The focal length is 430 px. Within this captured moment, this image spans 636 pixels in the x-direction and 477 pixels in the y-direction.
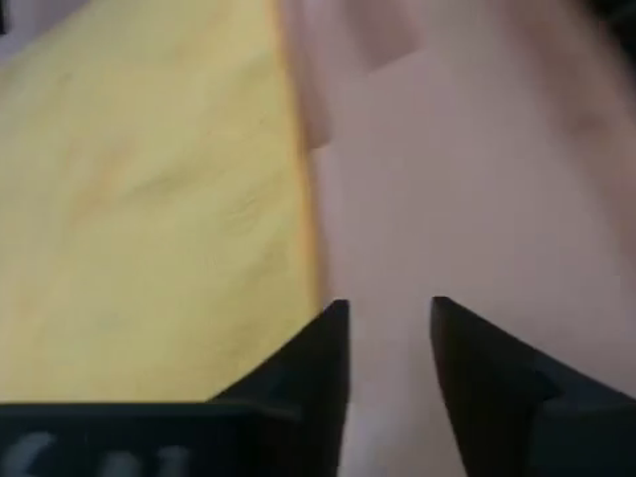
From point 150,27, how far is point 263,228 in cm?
17.7

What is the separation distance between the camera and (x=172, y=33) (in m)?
0.260

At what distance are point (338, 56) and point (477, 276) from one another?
0.120 meters

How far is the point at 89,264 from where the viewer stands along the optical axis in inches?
8.63

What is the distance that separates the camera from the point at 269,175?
0.188 meters

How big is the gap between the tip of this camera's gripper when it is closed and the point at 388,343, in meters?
0.035

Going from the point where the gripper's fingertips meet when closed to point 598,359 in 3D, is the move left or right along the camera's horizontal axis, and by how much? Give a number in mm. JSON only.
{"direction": "right", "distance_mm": 60}

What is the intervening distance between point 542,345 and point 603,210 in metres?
0.046

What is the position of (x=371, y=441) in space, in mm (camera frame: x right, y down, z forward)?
(17, 63, 131)

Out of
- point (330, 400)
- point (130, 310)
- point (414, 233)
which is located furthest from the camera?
point (130, 310)

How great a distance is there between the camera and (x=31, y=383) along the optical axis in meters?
0.207

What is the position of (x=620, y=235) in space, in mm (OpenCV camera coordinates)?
(90, -1, 120)

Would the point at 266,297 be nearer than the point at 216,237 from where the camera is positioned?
Yes

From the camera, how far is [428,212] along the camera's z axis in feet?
0.492

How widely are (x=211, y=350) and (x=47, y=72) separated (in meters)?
0.257

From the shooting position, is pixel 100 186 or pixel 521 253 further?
pixel 100 186

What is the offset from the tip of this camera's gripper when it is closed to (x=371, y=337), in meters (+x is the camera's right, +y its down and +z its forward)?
(0.000, 0.013, 0.035)

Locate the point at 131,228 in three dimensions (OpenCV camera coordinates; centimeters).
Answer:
(-9.0, -0.5, 21.5)

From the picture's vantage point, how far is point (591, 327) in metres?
0.116

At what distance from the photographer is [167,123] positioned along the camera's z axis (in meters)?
0.232

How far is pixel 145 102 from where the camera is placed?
9.73 inches

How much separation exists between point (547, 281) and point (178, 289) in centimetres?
14.4

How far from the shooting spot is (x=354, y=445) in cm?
13.3

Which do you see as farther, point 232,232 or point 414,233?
point 232,232

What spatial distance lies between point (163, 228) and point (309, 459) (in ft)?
0.567

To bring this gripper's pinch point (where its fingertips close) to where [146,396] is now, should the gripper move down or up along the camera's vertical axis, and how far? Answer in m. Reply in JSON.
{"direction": "down", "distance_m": 0.043}

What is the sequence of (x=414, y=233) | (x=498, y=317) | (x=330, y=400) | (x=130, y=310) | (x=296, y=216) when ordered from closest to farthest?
(x=330, y=400)
(x=498, y=317)
(x=414, y=233)
(x=296, y=216)
(x=130, y=310)
